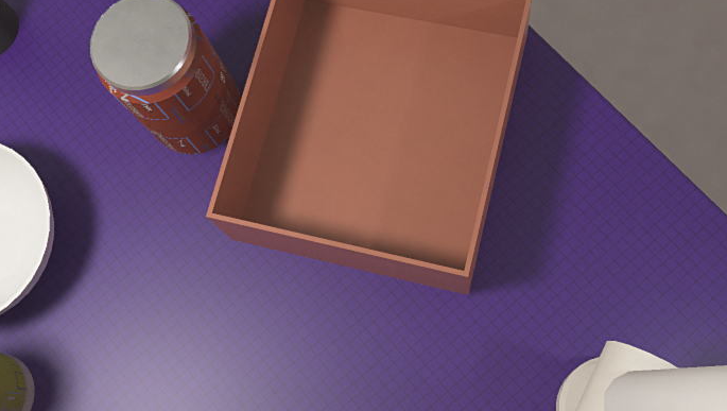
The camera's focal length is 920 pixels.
What's the camera's distance to the jar at column 166, row 72?
A) 66.0 cm
B) 32.7 cm
A
Distance of the point at column 238, row 38 from the lens?
A) 82.6 cm
B) 56.6 cm
A
What distance is the bin at column 374, row 119 from the camera at?
A) 168.1 cm
B) 78.9 cm
B
Compare the depth of the point at column 168, row 23 and the point at column 425, row 91; which is closer to the camera?
A) the point at column 425, row 91
B) the point at column 168, row 23
B
Let me know the depth of the point at column 612, row 72.
A) 712.0 cm
B) 329.2 cm
C) 152.2 cm
D) 70.4 cm
C
What's the straight distance from the point at column 273, row 18 over to the jar at column 166, row 72?
A) 6.9 cm
B) 3.8 cm
C) 12.3 cm
D) 2.1 cm
C
